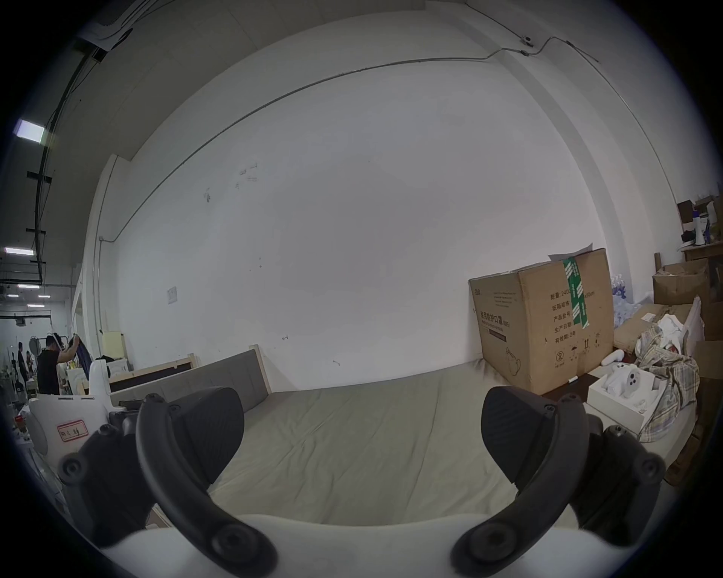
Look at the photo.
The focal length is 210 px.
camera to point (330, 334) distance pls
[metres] Depth: 1.345 m.
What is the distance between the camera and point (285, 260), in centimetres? Approximately 141.4 cm.
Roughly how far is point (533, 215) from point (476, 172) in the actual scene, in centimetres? Close to 50.3 cm.
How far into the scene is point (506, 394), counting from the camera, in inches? I'd estimate 2.6 in.
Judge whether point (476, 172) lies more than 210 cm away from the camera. No
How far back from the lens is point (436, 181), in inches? Estimated at 48.7 in.
